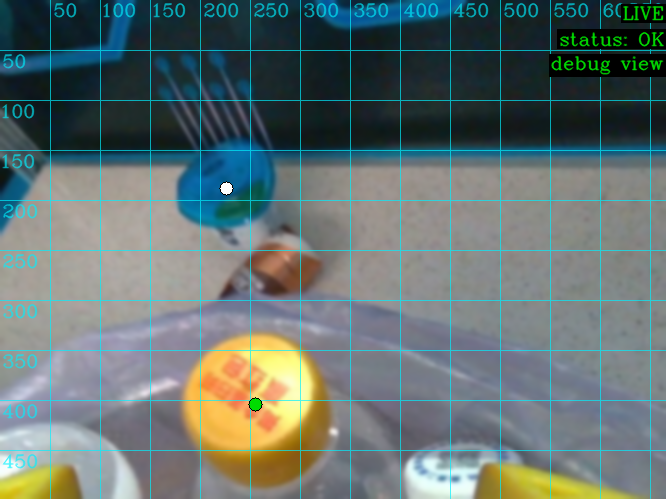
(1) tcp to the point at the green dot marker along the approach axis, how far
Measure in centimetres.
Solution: 1.7 centimetres
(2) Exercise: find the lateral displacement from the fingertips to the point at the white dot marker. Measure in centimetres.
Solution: left 4.2 centimetres
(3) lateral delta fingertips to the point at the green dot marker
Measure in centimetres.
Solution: left 0.4 centimetres
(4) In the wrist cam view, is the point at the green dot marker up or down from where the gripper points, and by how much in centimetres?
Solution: up 0.6 centimetres
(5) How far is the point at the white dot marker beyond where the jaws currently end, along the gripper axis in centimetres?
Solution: 41.8 centimetres
